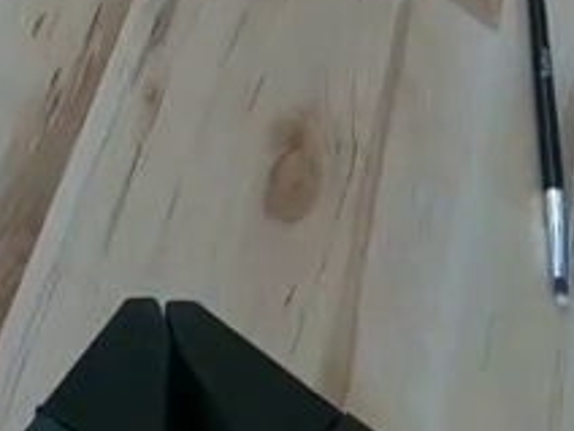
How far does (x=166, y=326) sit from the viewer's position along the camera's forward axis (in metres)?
0.096

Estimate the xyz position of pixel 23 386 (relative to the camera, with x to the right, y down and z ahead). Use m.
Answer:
(-0.061, 0.040, 0.197)

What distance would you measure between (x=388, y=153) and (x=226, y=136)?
61mm

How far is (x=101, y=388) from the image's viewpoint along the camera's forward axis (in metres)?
0.078

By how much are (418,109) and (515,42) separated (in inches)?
2.54

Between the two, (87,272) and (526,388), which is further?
(526,388)

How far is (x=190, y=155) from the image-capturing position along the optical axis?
0.798 feet

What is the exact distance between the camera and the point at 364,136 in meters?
0.286

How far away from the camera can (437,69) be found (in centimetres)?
31.6

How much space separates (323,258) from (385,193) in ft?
0.117

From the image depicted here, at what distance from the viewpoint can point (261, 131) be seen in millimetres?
262

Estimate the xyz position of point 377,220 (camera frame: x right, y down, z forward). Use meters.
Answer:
(0.026, 0.002, 0.279)

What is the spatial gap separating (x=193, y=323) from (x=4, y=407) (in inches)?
4.43

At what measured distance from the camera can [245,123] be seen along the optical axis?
0.259m

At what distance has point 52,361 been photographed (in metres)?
0.203

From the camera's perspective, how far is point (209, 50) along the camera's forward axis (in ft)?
0.848

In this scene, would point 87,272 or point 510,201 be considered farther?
point 510,201

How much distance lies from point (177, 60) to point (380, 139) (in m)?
0.075

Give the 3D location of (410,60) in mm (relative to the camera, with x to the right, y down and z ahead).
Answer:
(39, -52, 309)

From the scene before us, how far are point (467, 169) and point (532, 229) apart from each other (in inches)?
1.27
